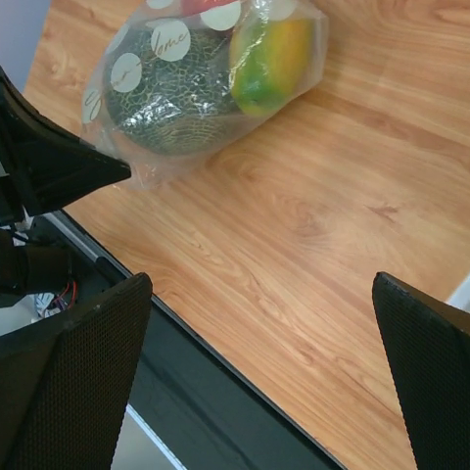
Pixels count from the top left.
If I tell someone standing where the camera is to look left of the grey-green bumpy ball seen at (166, 93) to find the yellow fruit seen at (269, 59), is that correct advice?
no
If the image were wrongly displayed as its mirror image, which way would one look from the yellow fruit seen at (269, 59) to find the grey-green bumpy ball seen at (166, 93), left or right?
right
